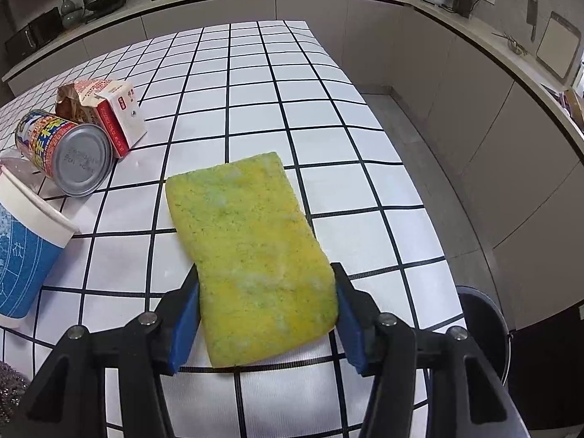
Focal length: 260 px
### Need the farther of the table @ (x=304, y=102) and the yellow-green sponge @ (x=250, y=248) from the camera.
The table.

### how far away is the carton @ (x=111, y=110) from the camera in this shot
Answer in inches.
Approximately 6.2 inches.

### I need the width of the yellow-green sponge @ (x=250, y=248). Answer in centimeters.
Approximately 5.7 centimeters.

